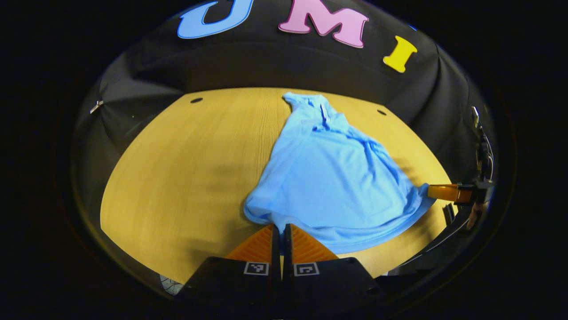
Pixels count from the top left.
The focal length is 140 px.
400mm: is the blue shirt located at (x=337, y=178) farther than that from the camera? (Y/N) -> N
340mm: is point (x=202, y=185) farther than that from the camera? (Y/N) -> N
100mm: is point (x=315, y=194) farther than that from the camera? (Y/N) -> Y
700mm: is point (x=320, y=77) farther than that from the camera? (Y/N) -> N
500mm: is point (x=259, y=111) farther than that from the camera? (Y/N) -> N
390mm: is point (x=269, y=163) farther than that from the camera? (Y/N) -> N
